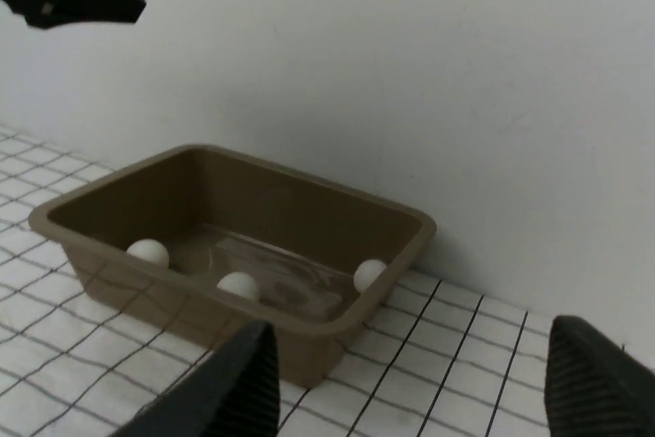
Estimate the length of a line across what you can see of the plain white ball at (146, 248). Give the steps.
Physical span: about 3.5 cm
Edge pixels: (133, 243), (169, 258)
Apparent span = sqrt((169 - 133)^2 + (258 - 243)^2) = 39 px
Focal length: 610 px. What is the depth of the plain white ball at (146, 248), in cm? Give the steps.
Distance from the camera = focal length * physical span / apparent span = 610 * 3.5 / 39 = 54.7 cm
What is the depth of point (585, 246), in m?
0.592
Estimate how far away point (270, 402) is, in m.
0.109
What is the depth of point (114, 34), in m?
0.727
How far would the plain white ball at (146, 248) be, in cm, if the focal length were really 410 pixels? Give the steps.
Distance from the camera = focal length * physical span / apparent span = 410 * 3.5 / 39 = 36.8 cm
